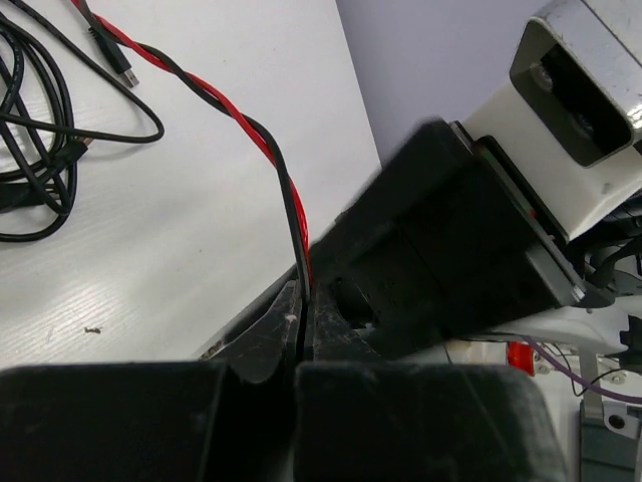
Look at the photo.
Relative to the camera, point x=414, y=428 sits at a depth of 3.1 cm.
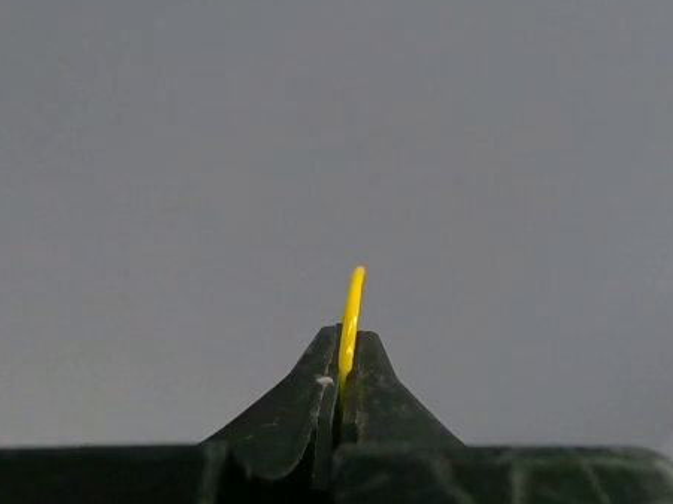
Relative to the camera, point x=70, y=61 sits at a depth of 33.2 cm.
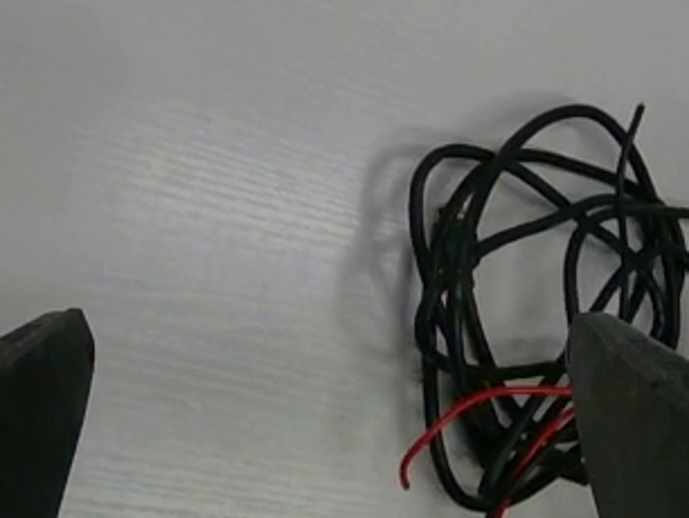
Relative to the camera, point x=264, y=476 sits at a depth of 30.2 cm.
